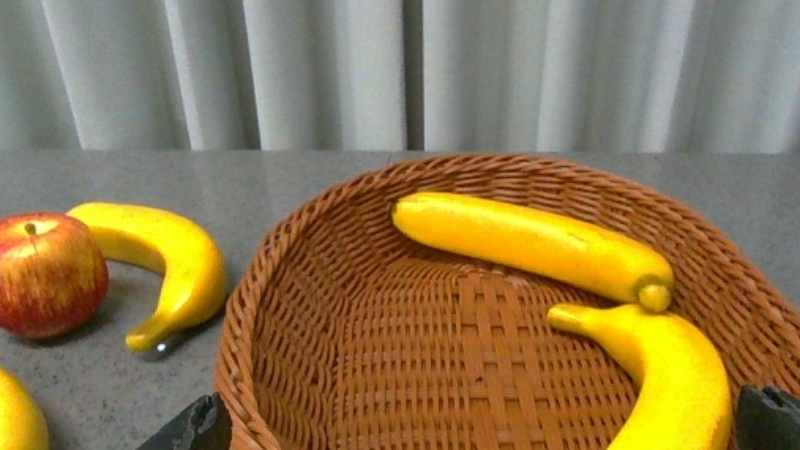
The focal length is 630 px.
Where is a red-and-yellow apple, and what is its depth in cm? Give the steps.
Pixel: (35, 264)
Opposite edges: (17, 214), (62, 334)
Apparent size = sqrt((62 - 17)^2 + (334 - 214)^2) = 128 px
Physical size: about 7.4 cm
Depth = focal length * physical size / apparent size = 630 * 7.4 / 128 = 36.4 cm
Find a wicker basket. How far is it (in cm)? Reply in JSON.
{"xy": [420, 427], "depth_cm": 29.7}
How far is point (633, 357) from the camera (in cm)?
30.8
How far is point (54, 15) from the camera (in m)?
0.601
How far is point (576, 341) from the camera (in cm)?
35.1
